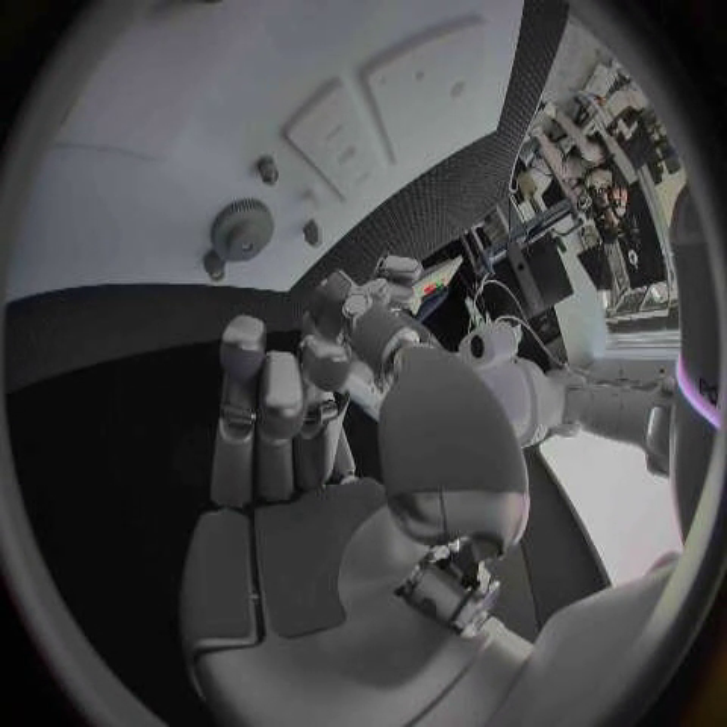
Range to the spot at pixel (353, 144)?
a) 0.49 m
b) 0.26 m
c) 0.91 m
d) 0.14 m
d) 0.14 m
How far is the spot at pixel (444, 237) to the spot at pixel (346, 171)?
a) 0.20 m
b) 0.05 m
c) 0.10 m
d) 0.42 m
d) 0.42 m
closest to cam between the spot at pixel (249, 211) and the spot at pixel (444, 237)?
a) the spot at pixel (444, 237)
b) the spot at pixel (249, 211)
b) the spot at pixel (249, 211)
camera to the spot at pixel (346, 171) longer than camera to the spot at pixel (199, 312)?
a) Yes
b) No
b) No
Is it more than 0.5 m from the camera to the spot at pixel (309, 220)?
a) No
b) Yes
a) No
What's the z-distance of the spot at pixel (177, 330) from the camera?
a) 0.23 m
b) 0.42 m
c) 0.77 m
a) 0.23 m
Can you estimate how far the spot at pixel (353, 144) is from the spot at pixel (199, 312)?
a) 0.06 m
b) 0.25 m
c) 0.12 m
b) 0.25 m
